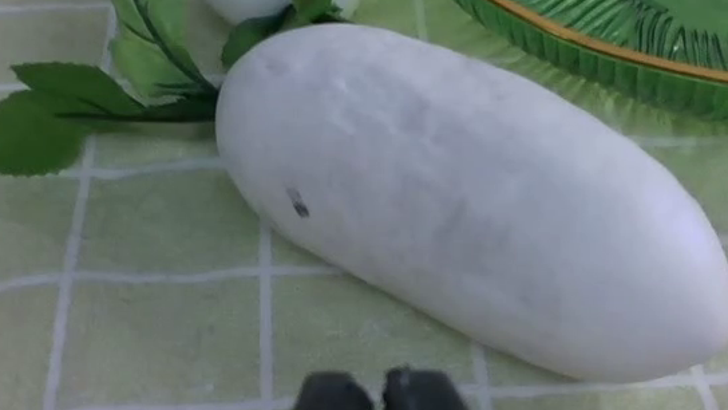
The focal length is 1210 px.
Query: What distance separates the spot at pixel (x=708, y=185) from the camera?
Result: 31.6 cm
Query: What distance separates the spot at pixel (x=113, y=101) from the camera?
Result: 32.1 cm
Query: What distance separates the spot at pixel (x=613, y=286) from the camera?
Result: 23.9 cm
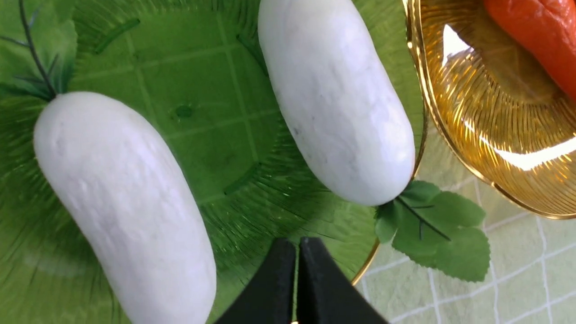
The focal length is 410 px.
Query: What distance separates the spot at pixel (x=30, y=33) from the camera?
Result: 16.4 cm
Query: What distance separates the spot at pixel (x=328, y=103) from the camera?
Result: 19.0 cm
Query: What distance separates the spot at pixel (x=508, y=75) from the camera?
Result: 27.6 cm
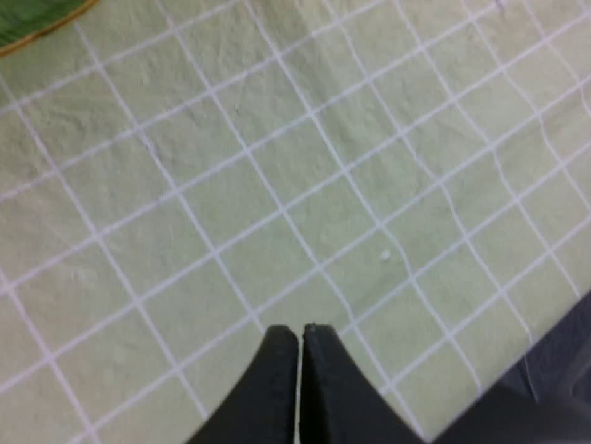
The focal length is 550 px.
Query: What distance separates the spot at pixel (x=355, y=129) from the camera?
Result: 35.7 cm
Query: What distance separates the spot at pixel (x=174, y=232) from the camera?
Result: 31.0 cm
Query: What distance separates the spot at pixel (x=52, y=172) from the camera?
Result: 29.7 cm
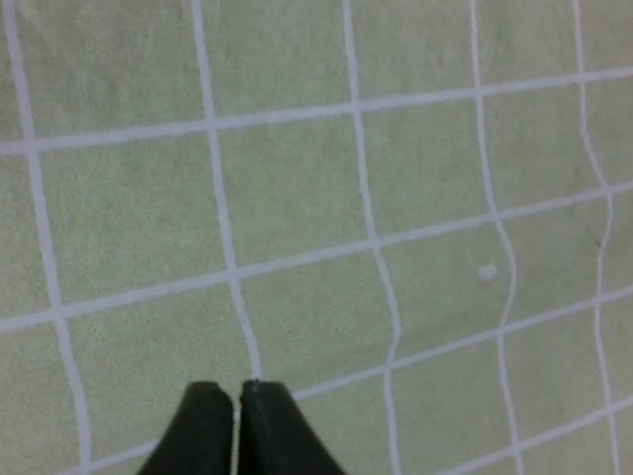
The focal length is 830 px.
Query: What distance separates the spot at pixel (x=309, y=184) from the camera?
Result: 23.5 cm
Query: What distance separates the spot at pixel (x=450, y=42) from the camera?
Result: 26.4 cm
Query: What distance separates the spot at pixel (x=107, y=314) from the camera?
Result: 20.0 cm
